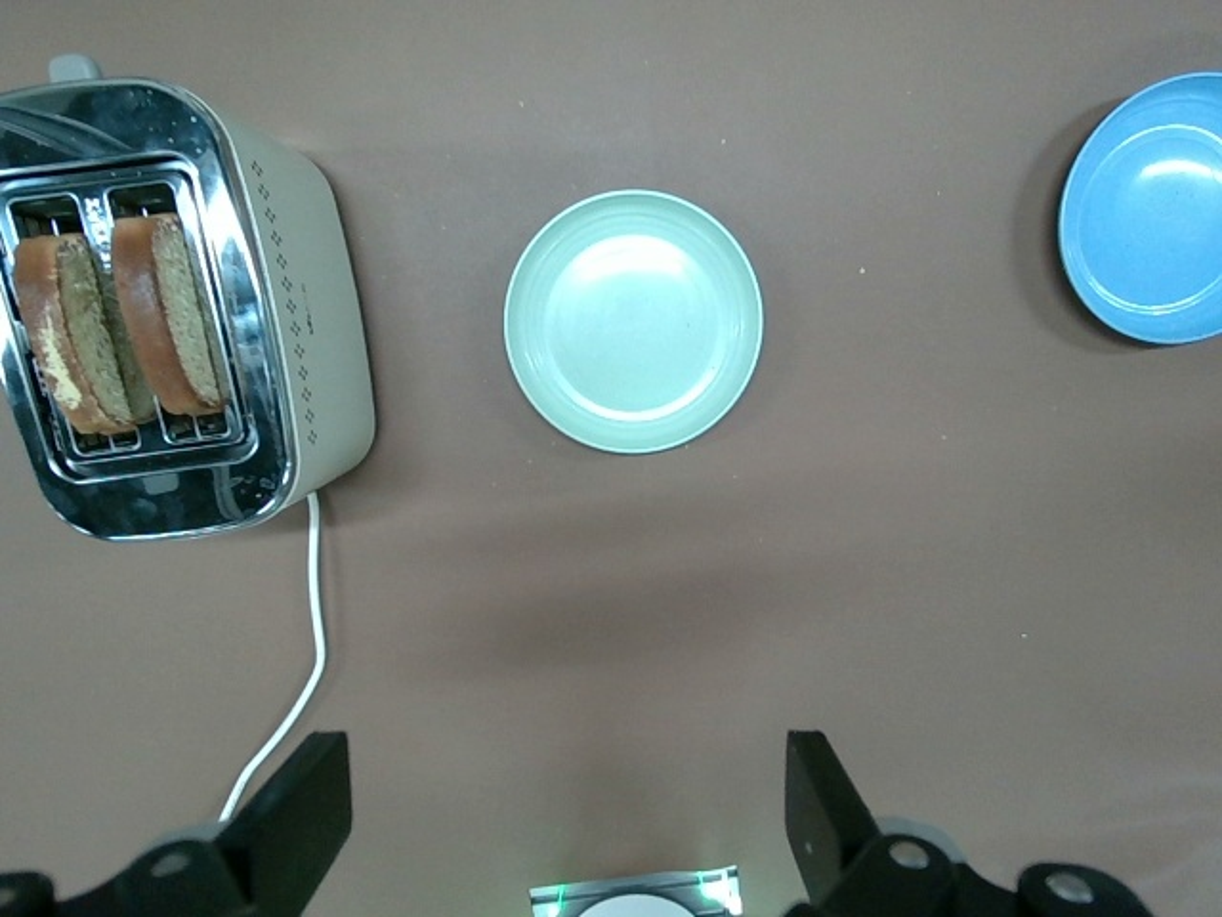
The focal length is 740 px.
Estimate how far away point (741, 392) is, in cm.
60.4
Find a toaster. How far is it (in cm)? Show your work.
Pixel: (100, 151)
Opposite edges: (146, 80), (206, 533)
Apparent span = √((206 - 146)² + (533 - 80)²) = 457 px
Actual span ≈ 24.5 cm
Depth = focal length · actual span / apparent span = 740 · 24.5 / 457 = 39.7 cm
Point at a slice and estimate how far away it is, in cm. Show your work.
Pixel: (149, 258)
Opposite edges: (135, 218), (196, 415)
Apparent span = √((196 - 135)² + (415 - 218)²) = 206 px
Actual span ≈ 10.3 cm
Depth = focal length · actual span / apparent span = 740 · 10.3 / 206 = 37.0 cm
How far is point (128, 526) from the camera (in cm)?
42.7
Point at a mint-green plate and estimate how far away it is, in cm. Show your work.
Pixel: (634, 306)
Opposite edges: (541, 414), (725, 230)
Apparent span = √((725 - 541)² + (414 - 230)²) = 260 px
Actual span ≈ 19.8 cm
Depth = focal length · actual span / apparent span = 740 · 19.8 / 260 = 56.4 cm
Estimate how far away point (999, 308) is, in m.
0.60
